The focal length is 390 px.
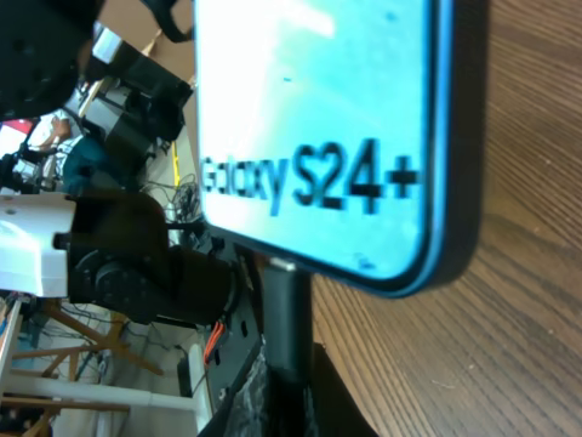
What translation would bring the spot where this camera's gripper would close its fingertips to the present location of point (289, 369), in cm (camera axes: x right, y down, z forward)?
(-0.2, -0.7, -2.3)

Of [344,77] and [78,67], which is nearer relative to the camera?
[344,77]

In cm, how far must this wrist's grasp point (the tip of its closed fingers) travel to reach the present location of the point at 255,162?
5.1

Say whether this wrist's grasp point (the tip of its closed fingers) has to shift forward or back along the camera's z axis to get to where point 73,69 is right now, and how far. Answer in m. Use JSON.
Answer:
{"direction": "forward", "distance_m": 0.089}

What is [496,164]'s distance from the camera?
24.9 cm

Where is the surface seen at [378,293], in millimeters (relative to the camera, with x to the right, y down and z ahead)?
(10, 9, 46)

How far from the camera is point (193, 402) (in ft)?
5.342

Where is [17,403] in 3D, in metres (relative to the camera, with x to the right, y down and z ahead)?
(-1.168, 0.792, 1.696)

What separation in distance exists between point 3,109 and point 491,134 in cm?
28.2

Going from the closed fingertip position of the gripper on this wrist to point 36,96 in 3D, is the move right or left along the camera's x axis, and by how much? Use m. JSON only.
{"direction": "left", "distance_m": 0.122}

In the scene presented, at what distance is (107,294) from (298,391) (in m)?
0.247

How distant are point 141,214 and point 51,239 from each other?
0.208 ft

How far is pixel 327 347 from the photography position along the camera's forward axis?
0.293 m

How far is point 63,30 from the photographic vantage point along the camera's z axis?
0.174 metres

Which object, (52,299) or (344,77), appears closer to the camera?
(344,77)

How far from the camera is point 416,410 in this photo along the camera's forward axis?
0.745ft

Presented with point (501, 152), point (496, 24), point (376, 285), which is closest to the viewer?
point (376, 285)

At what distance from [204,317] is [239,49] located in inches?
11.04

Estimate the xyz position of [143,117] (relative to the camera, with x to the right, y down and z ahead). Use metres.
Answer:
(-1.196, -0.824, 3.214)

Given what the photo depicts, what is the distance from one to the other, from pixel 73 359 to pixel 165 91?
2.036m

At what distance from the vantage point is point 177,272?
306mm

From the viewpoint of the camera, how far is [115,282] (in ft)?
0.900

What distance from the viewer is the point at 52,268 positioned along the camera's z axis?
26.3 cm

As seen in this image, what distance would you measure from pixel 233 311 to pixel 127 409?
2.003 m

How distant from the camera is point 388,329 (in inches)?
10.29

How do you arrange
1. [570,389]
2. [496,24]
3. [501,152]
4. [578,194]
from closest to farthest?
[570,389] < [578,194] < [501,152] < [496,24]
